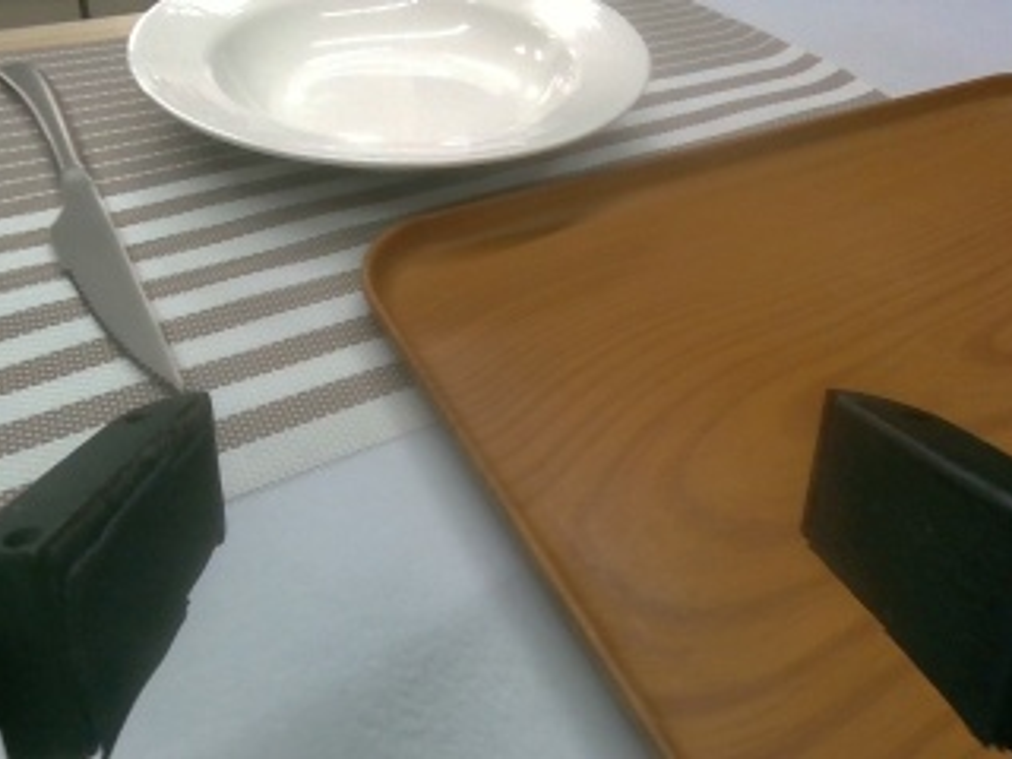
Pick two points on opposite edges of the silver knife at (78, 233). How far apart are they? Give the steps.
True size ≈ 2.0 cm
Edge pixels: (55, 244), (110, 219)
Apparent size = √((110 - 55)² + (244 - 219)²) = 60 px
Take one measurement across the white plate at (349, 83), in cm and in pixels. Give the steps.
True size ≈ 18.8 cm
Edge pixels: (140, 83), (643, 83)
Apparent size = 643 - 140 = 503 px
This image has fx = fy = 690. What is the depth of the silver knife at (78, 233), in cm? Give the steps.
Depth = focal length × true size / apparent size = 690 × 2.0 / 60 = 23.0 cm
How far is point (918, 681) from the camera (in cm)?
14.6
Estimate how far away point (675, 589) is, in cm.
15.7
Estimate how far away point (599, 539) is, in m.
0.165
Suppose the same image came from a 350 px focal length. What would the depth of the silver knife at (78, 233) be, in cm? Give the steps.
Depth = focal length × true size / apparent size = 350 × 2.0 / 60 = 11.7 cm
